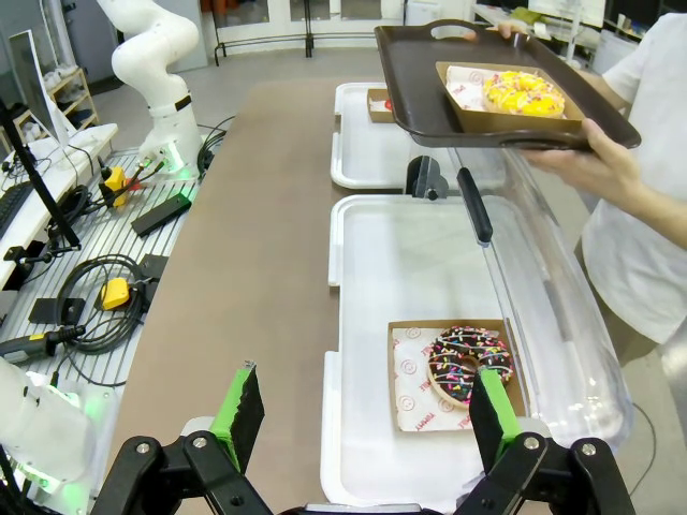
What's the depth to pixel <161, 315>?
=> 49.1 cm.
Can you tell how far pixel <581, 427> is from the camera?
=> 23.3 cm.
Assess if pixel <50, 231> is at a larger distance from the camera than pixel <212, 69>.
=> No.
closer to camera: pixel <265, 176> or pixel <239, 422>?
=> Pixel <239, 422>.
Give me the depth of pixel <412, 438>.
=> 37.3 cm.
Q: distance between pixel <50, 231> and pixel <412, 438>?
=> 99.6 cm.
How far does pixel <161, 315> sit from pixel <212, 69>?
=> 395.1 cm.
